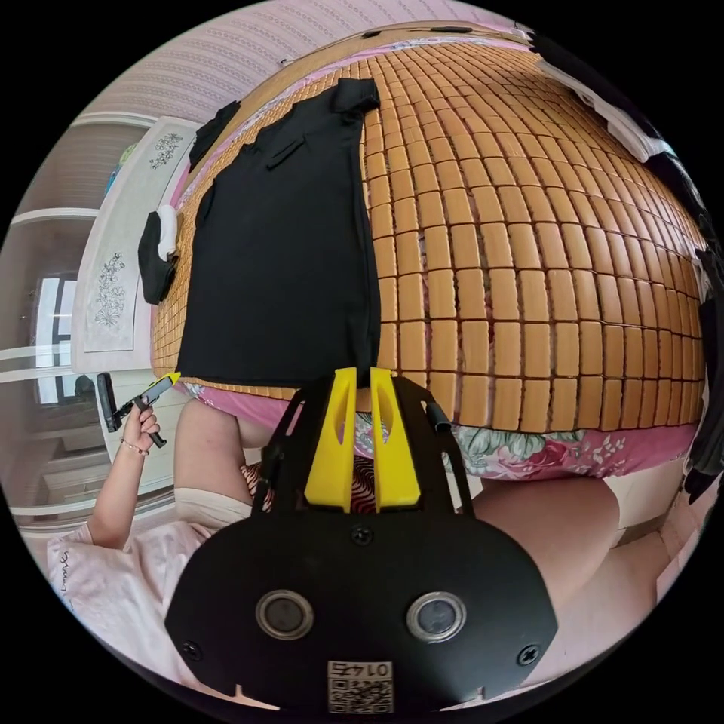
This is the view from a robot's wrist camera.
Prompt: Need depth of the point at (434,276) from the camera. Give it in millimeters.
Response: approx. 134 mm

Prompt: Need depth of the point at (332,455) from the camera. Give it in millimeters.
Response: approx. 71 mm

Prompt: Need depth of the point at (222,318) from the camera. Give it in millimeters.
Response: approx. 253 mm

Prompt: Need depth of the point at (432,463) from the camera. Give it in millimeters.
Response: approx. 67 mm

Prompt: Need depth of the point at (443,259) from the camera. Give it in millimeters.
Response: approx. 129 mm

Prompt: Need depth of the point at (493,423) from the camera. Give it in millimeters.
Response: approx. 122 mm

